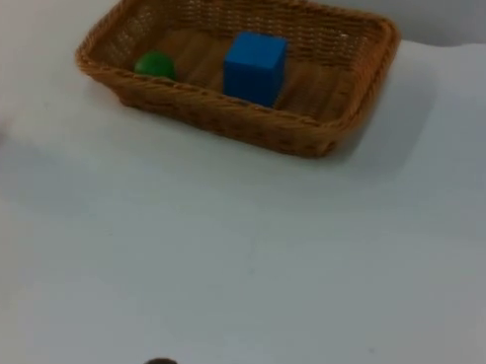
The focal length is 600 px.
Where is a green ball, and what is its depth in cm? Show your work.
Location: (155, 63)
Edges: (137, 61), (174, 66)
Apparent span = sqrt((174 - 137)^2 + (66 - 61)^2) = 37 px
Real span ≈ 3.7 cm
Distance from the camera = focal length * real span / apparent span = 600 * 3.7 / 37 = 60.0 cm
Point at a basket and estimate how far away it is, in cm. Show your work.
Location: (342, 50)
Edges: (88, 34), (376, 93)
Apparent span = sqrt((376 - 88)^2 + (93 - 34)^2) = 294 px
Real span ≈ 29.3 cm
Distance from the camera = focal length * real span / apparent span = 600 * 29.3 / 294 = 59.8 cm
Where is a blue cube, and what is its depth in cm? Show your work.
Location: (254, 60)
Edges: (225, 62), (284, 74)
Apparent span = sqrt((284 - 225)^2 + (74 - 62)^2) = 60 px
Real span ≈ 6.1 cm
Distance from the camera = focal length * real span / apparent span = 600 * 6.1 / 60 = 61.0 cm
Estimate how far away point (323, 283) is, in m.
0.480
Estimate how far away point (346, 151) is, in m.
0.583
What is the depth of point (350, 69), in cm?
64.2
